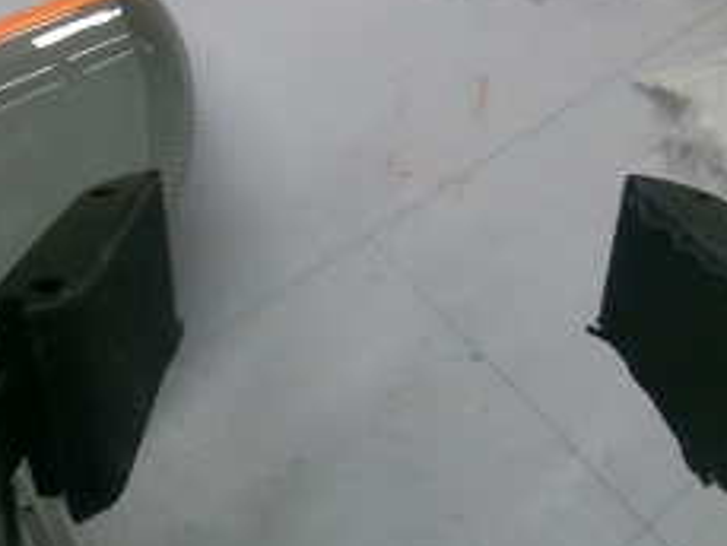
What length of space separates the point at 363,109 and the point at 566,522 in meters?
0.126

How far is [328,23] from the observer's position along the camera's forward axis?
0.743ft

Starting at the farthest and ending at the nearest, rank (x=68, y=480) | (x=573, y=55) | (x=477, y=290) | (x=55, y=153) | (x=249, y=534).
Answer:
(x=573, y=55)
(x=55, y=153)
(x=477, y=290)
(x=249, y=534)
(x=68, y=480)

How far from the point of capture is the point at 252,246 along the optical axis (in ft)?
0.592

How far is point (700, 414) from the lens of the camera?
89 millimetres

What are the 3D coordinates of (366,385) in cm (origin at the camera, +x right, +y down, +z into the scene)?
(0.1, 2.6, 15.9)

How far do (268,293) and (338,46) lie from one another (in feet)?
0.304

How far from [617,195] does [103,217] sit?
14.1 centimetres

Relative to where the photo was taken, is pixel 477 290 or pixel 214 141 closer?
pixel 477 290

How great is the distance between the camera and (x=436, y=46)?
220 mm

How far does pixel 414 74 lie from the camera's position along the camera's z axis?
0.214 m

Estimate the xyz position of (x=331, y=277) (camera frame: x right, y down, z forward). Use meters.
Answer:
(-0.008, 0.001, 0.175)

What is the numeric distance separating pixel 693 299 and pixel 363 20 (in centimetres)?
16.8

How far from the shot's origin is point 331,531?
5.60 inches

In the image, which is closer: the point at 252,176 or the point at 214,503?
the point at 214,503

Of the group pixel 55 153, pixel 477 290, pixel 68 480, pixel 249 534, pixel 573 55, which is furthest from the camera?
pixel 573 55

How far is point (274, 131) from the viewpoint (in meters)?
0.202

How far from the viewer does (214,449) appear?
0.497ft

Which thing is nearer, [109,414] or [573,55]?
[109,414]

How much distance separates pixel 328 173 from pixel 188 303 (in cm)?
5.4

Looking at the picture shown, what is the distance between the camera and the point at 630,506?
14.5cm

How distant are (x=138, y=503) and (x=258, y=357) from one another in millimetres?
42

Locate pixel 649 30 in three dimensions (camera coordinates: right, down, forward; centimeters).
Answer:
(9.1, -7.8, 22.3)
